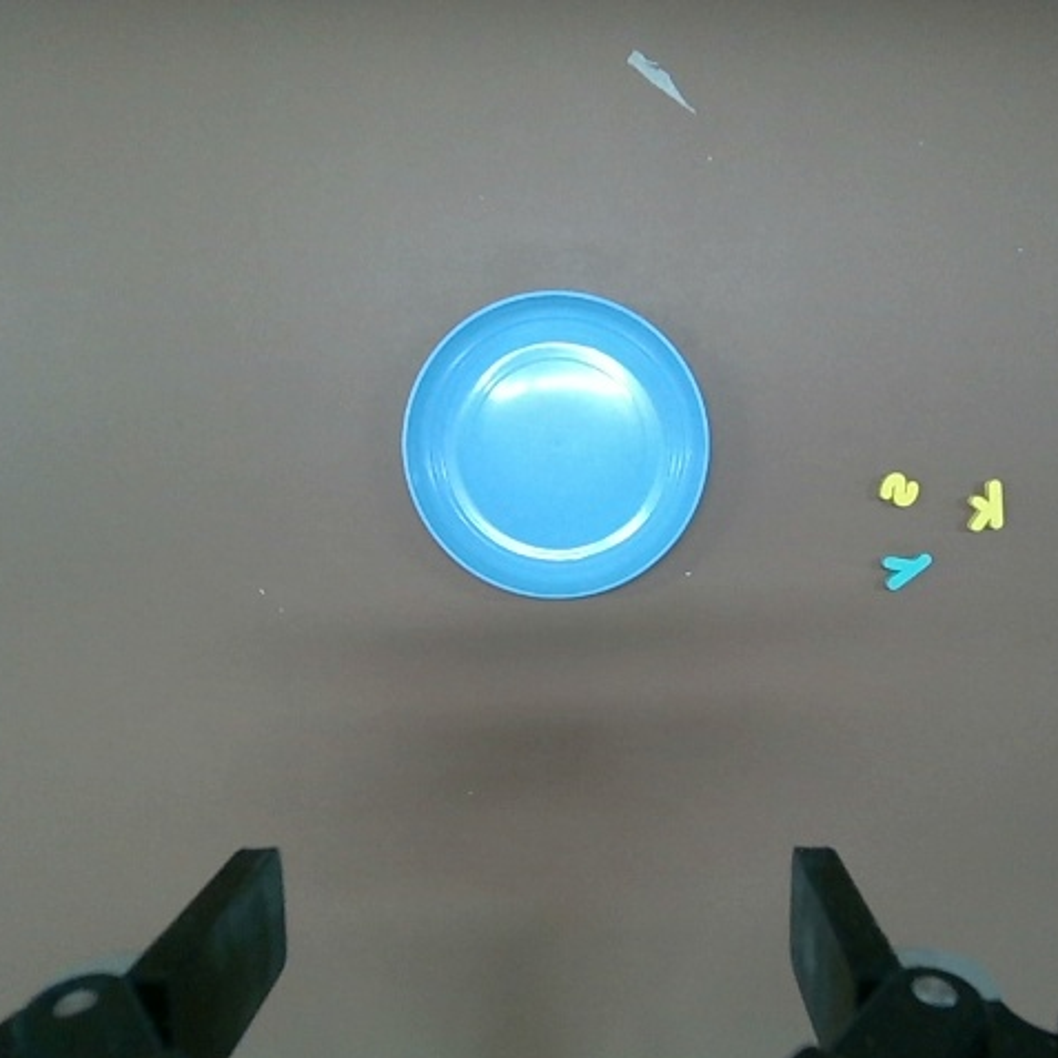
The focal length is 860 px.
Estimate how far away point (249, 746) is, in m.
0.603
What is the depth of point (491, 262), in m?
0.562
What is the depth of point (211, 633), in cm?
59.3
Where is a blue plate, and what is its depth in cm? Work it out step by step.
Pixel: (555, 444)
Edges: (448, 336), (665, 553)
Size in pixels = √((665 - 448)² + (553 - 336)²) = 307 px
Physical size ≈ 19.7 cm
Depth = focal length × physical size / size in pixels = 860 × 19.7 / 307 = 55.2 cm
